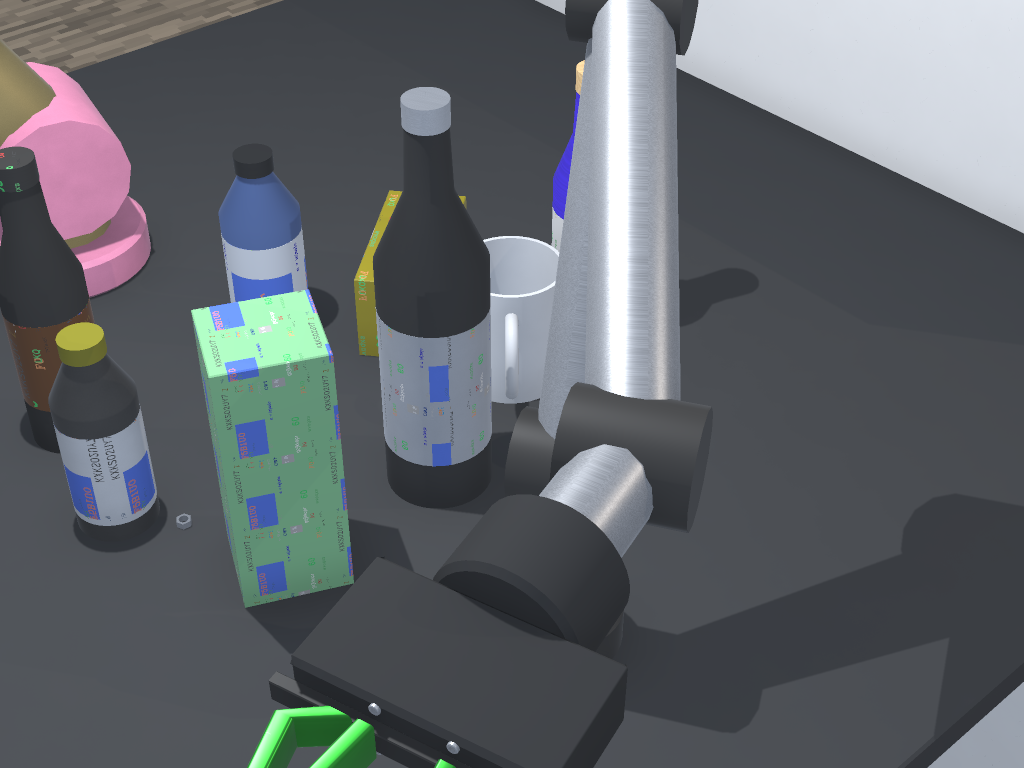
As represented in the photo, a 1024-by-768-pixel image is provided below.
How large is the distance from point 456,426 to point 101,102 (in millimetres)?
710

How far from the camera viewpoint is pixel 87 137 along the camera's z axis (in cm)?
118.8

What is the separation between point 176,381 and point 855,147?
690 mm

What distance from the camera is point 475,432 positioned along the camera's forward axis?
3.383 feet

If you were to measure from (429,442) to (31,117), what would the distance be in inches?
17.05

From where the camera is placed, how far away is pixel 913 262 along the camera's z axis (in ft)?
4.28

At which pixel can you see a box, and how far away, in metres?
[276, 444], 0.911 metres

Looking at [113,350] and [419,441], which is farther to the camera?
[113,350]

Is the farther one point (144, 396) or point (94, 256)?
point (94, 256)

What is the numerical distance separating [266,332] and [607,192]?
265 millimetres

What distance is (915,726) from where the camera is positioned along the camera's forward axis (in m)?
0.91

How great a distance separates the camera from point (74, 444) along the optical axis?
38.63 inches

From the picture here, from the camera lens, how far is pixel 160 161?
143.6 cm

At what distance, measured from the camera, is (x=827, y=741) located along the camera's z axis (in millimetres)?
902

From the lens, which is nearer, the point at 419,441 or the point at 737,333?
the point at 419,441

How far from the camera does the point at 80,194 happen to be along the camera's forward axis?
1212 mm

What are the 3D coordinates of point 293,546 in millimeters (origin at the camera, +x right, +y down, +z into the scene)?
(-140, 104, 965)

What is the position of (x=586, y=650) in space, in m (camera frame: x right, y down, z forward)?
(0.028, 0.101, 0.573)
